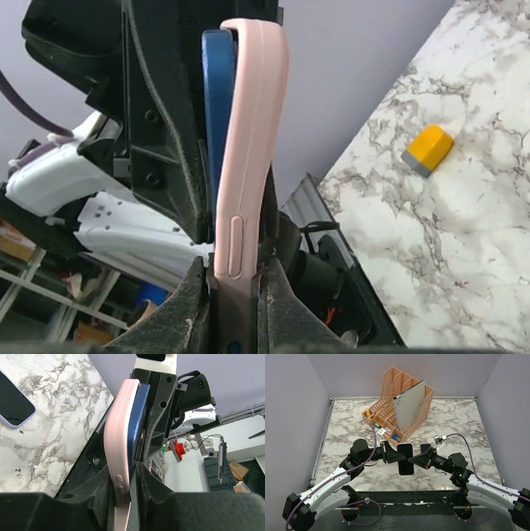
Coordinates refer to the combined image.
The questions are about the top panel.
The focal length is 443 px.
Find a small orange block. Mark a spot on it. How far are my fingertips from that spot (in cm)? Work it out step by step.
Where the fingertips would meet: at (243, 268), depth ≈ 14.9 cm
Small orange block: at (426, 148), depth ≈ 48.7 cm
Ahead = object depth − fingertip depth = 48.7 − 14.9 = 33.8 cm
Right of the fingertips ≈ 18.9 cm
Down from the fingertips ≈ -8.8 cm
Total distance = √(ahead² + right² + down²) = √(33.8² + 18.9² + (-8.8)²) = 39.7 cm
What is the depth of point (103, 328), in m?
2.562
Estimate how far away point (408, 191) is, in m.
0.517
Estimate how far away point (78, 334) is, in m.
2.449
